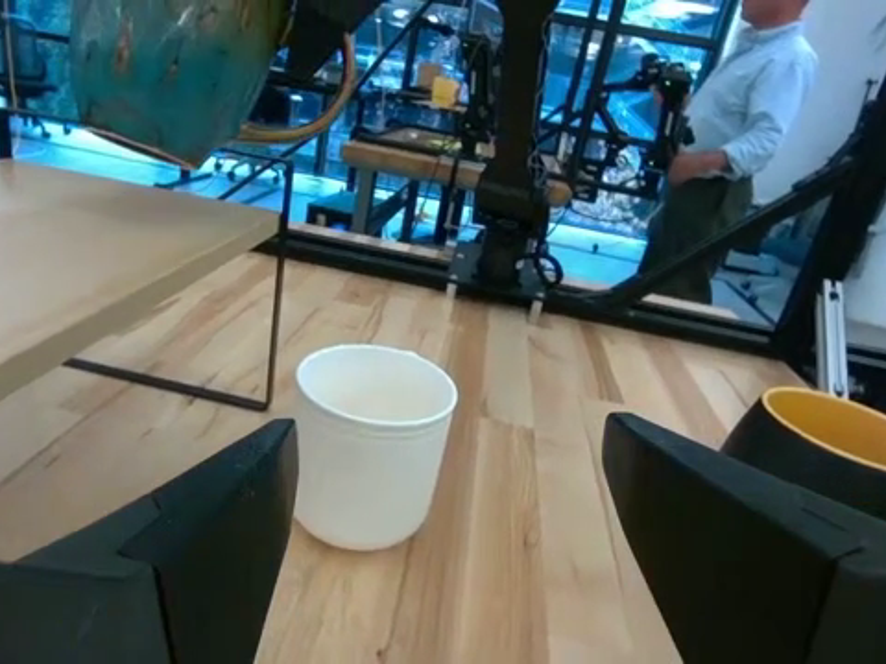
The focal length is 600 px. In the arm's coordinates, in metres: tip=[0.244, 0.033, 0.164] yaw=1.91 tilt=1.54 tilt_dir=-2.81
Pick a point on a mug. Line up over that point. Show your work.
Mug: at (861, 478)
Spot straight below the gripper: below the picture
Gap right in the picture ≈ 0.238 m
Gap up in the picture ≈ 0.151 m
Picture right, in the arm's axes = (cos(yaw), sin(yaw)) = (cos(1.91), sin(1.91)) = (-0.333, 0.943)
Picture up, in the arm's axes = (-sin(yaw), cos(yaw)) = (-0.943, -0.333)
Move = gap right · picture right + gap up · picture up = 0.238 · (-0.333, 0.943) + 0.151 · (-0.943, -0.333) = (-0.222, 0.174) m
New position = tip + move = (0.244, 0.033) + (-0.222, 0.174) = (0.022, 0.207) m
Length of the move = √((-0.222)² + 0.174²) = 0.282 m
Lined up already (within 0.02 m)? 0.282 ≥ 0.02, so no
